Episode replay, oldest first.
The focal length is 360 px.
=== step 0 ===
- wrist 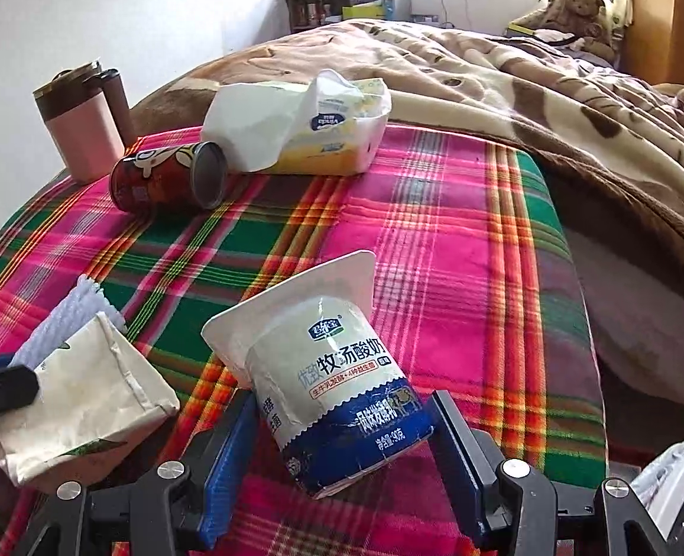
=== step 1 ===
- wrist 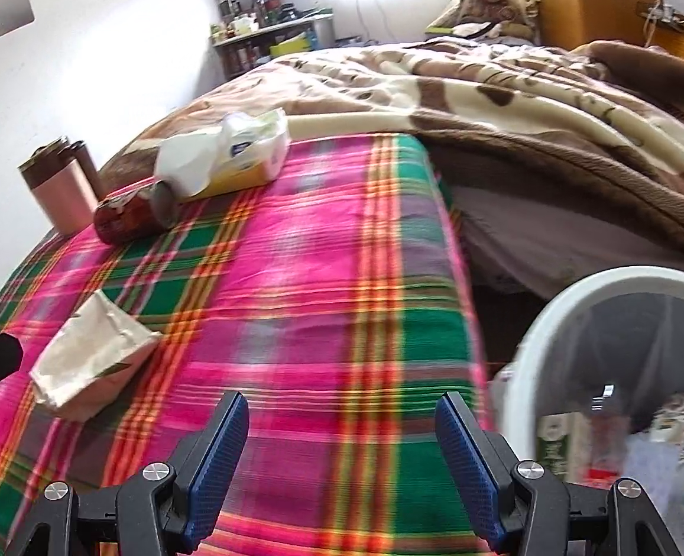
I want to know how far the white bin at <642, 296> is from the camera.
183mm
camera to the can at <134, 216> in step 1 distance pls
306mm
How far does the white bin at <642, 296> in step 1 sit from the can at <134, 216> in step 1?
424mm
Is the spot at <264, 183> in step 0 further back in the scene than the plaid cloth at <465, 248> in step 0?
yes
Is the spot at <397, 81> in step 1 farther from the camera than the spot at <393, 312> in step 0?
yes
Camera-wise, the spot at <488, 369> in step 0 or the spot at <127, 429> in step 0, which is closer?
the spot at <127, 429> in step 0
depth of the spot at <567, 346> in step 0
151mm
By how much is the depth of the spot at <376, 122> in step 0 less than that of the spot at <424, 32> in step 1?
1799mm
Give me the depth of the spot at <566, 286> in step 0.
180mm
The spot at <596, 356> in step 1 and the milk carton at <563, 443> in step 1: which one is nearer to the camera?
the milk carton at <563, 443> in step 1
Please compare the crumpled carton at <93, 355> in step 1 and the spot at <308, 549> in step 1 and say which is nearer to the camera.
the spot at <308, 549> in step 1
